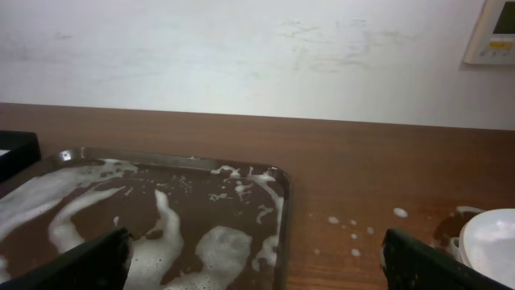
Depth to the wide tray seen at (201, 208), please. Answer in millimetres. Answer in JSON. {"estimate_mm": 350}
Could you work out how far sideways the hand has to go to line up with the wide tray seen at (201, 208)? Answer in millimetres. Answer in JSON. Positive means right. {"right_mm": -73}
